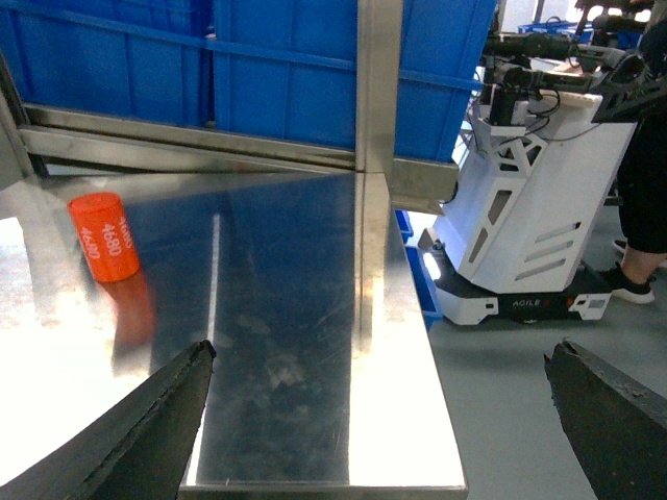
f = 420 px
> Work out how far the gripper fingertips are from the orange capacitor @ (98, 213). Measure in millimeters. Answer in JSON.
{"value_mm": 391}
